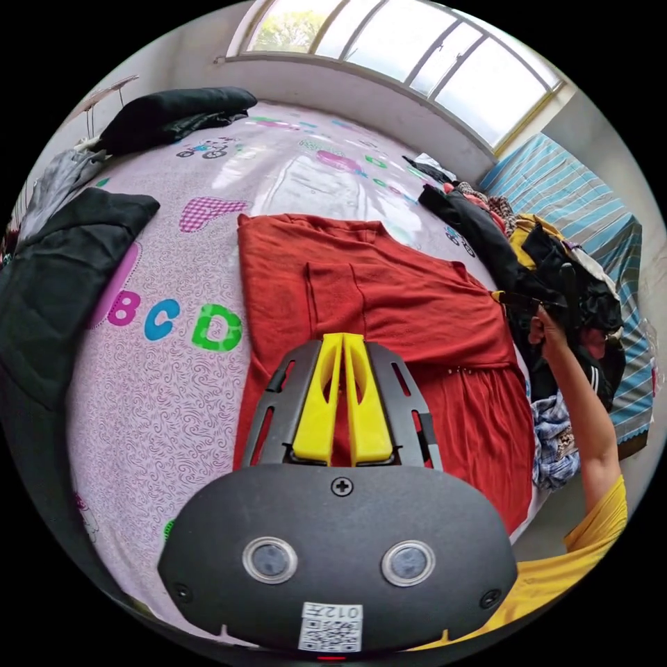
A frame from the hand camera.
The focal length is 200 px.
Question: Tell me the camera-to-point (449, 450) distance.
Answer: Approximately 25.1 cm.

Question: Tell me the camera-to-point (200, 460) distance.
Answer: Approximately 13.9 cm.

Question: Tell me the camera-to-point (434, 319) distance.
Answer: Approximately 33.2 cm.

